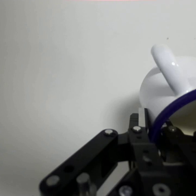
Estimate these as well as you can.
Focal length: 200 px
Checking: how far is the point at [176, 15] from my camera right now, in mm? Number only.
231
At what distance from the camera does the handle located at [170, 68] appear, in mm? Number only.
140
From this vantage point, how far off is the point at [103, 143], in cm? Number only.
11.7
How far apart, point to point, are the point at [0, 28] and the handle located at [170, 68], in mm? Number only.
216
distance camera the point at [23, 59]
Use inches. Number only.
10.7
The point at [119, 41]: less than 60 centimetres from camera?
yes
